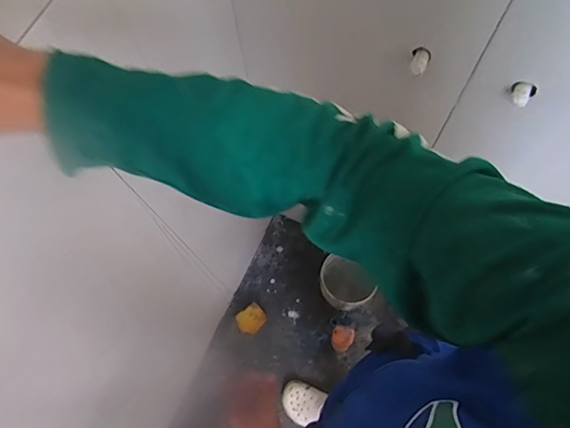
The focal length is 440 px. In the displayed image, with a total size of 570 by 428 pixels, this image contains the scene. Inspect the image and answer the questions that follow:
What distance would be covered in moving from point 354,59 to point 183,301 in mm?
980

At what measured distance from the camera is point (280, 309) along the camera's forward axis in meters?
1.516

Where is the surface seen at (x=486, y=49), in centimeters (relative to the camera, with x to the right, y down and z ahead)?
(26.8, -21.9, 58.3)

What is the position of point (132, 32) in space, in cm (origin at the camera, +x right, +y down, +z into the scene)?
(-17.7, -21.0, 50.7)

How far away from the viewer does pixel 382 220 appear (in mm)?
308

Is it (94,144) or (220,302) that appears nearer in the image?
(94,144)

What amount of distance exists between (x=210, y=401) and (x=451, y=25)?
4.308ft

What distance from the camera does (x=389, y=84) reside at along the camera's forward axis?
0.675m

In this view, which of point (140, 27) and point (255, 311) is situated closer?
point (140, 27)

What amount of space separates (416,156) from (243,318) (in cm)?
124.0

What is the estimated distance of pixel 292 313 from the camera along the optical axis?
1.513 meters

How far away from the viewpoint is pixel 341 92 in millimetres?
692

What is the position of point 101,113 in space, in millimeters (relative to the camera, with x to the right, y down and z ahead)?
(-118, -65, 283)

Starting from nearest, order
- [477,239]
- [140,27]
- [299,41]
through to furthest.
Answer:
[477,239], [140,27], [299,41]

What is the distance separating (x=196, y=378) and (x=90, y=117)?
4.230 feet

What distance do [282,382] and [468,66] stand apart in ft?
3.756

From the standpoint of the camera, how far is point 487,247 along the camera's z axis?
0.841 feet

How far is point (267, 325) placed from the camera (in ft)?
4.905

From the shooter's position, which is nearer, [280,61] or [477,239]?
[477,239]

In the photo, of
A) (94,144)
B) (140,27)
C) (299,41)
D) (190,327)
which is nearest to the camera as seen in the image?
(94,144)

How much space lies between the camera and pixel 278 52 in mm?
642

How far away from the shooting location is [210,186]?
0.336 m

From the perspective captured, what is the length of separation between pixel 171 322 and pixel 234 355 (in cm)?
25.3
